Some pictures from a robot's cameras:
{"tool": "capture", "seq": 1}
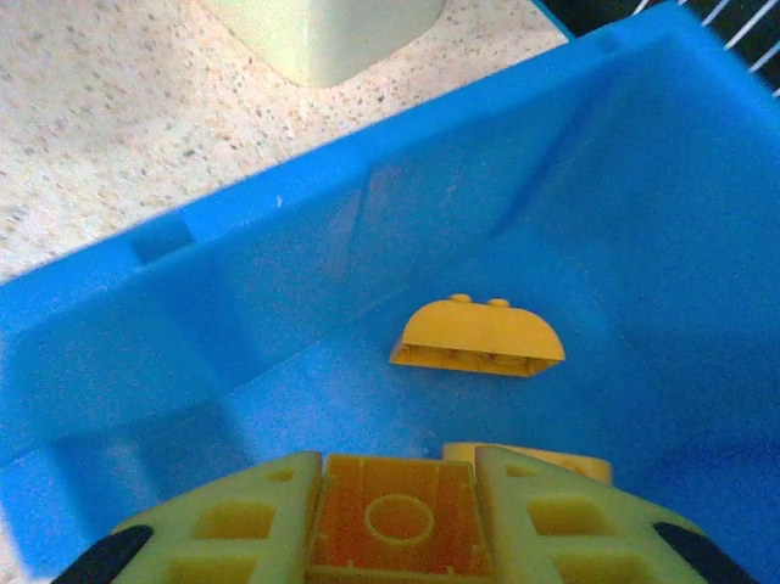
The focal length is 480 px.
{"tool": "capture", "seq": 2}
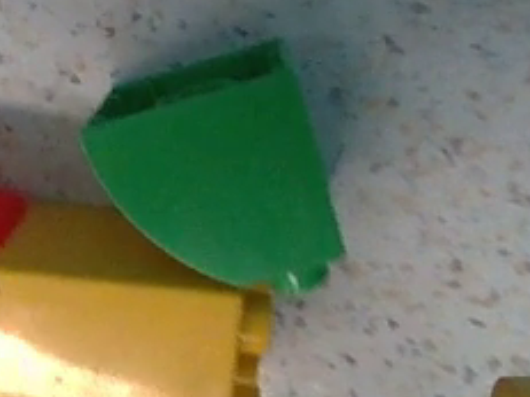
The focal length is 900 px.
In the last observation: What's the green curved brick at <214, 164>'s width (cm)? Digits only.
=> 2.9
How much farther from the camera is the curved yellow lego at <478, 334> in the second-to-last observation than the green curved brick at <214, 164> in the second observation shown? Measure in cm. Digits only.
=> 5.9
